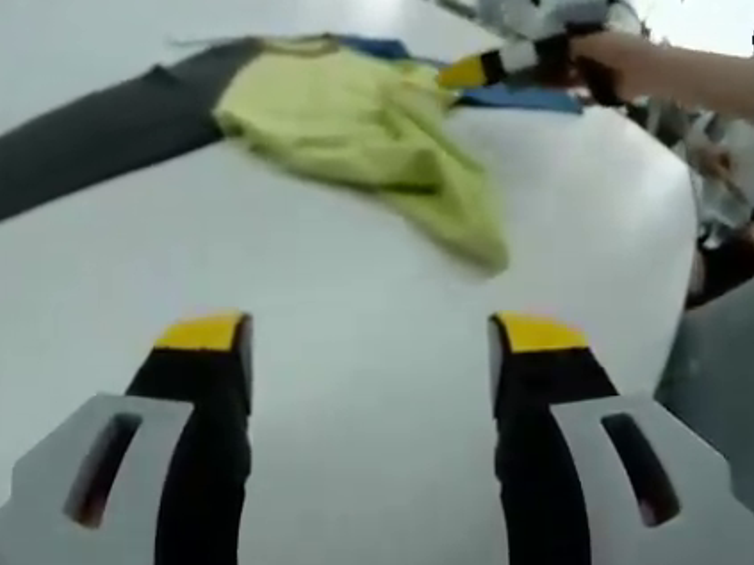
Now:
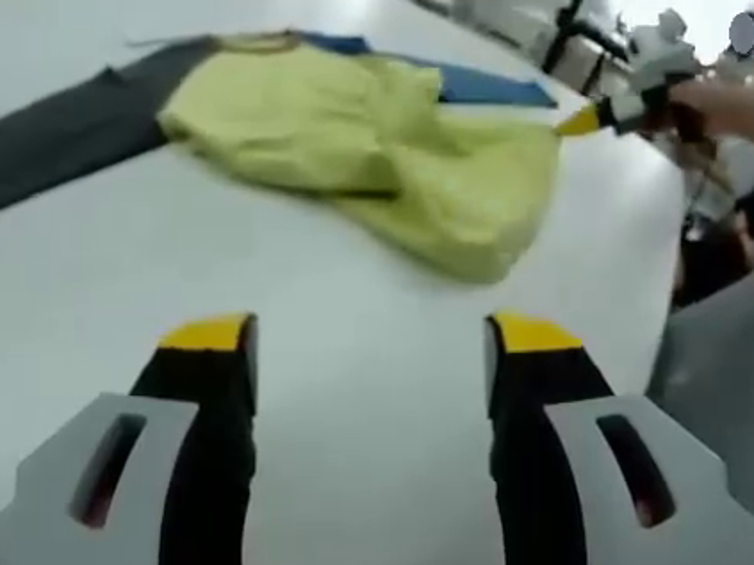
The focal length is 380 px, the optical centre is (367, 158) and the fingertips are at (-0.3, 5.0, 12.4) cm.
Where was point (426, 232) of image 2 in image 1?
[467, 225]
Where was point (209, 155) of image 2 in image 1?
[266, 151]
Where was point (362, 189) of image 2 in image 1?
[409, 184]
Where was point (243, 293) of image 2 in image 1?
[277, 287]
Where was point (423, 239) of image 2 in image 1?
[464, 232]
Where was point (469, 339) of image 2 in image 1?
[477, 338]
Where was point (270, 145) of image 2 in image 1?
[322, 142]
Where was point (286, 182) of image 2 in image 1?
[339, 176]
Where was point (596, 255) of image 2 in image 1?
[615, 253]
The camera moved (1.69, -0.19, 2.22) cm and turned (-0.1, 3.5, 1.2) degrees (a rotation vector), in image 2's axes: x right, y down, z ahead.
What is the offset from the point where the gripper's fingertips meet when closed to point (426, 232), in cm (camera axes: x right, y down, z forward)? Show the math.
Same point in image 1: (467, 225)
Lens distortion: too large to triangulate
Depth ≈ 22.3 cm
Right of the camera ≈ 3.6 cm
Down from the camera ≈ 4.5 cm
From the fingertips = (right, down, depth) − fingertips = (3.6, 4.5, 22.3) − (-0.3, 5.0, 12.4) = (3.9, -0.5, 9.9) cm
Between the fingers? no
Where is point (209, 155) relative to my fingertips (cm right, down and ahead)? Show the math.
Same point in image 1: (266, 151)
Lens distortion: too large to triangulate
Depth ≈ 25.7 cm
Right of the camera ≈ -11.4 cm
Down from the camera ≈ -0.2 cm
From the fingertips = (right, down, depth) − fingertips = (-11.4, -0.2, 25.7) − (-0.3, 5.0, 12.4) = (-11.1, -5.2, 13.3) cm
Between the fingers? no
